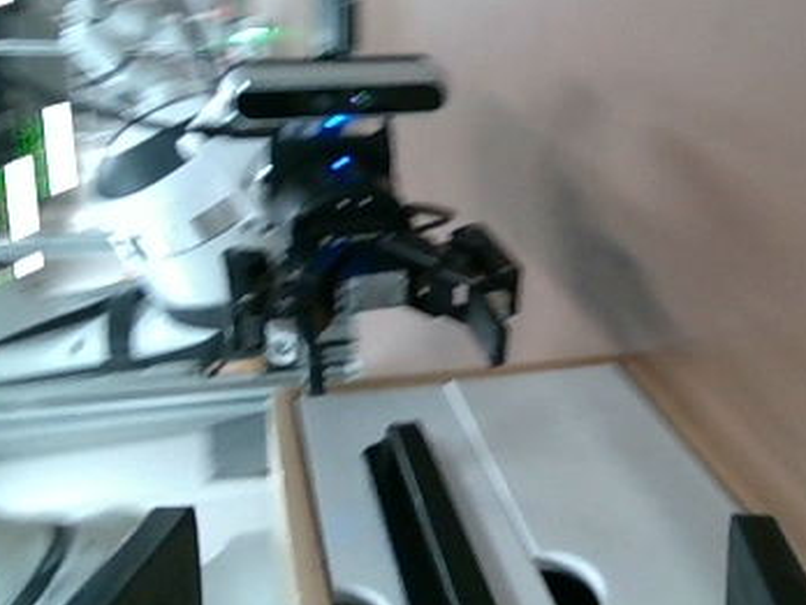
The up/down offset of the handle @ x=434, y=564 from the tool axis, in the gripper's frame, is 9.4 centimetres down.
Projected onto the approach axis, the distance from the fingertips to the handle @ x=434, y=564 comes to 16.1 centimetres.
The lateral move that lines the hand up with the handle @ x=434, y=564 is 2.4 centimetres to the left.
